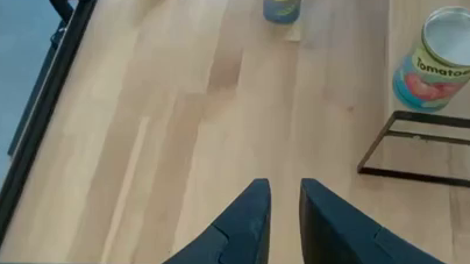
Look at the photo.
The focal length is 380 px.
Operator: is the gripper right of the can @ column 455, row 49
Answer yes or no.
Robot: no
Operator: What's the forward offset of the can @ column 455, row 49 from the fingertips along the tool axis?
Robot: 0.258 metres ahead.
